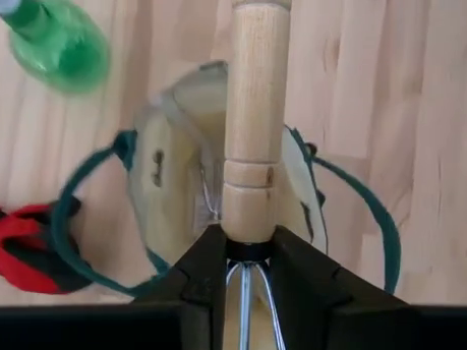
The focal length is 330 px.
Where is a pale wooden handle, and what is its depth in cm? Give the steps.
Pixel: (254, 177)
Edge pixels: (226, 119), (282, 122)
Apparent size = √((282 - 226)² + (122 - 119)²) = 56 px
Physical size ≈ 1.6 cm
Depth = focal length × physical size / apparent size = 330 × 1.6 / 56 = 9.4 cm
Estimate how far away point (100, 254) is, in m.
0.357
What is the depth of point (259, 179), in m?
0.094
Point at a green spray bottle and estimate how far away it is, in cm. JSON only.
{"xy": [58, 44], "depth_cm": 30.5}
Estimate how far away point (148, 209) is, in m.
0.229
